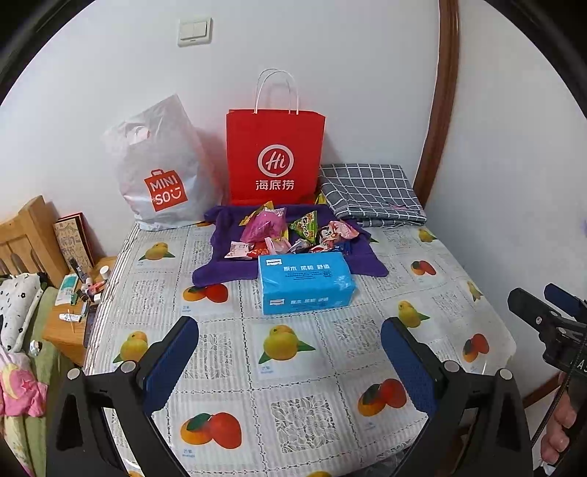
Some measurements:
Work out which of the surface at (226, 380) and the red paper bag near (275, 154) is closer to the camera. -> the surface at (226, 380)
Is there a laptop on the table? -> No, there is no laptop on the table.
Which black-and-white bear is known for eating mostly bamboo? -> The giant panda eats mostly bamboo.
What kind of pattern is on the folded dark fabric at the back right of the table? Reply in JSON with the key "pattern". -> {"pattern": "checked grid of light lines"}
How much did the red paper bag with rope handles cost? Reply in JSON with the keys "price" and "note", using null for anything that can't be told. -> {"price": null, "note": "The photo can't show what the bag cost."}
